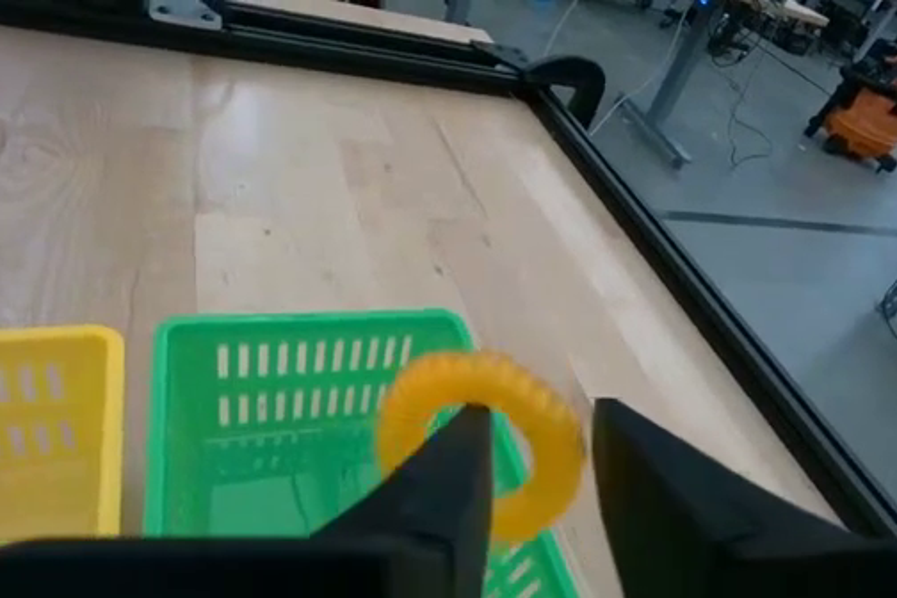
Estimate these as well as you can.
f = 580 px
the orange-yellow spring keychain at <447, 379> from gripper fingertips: 0.02 m.
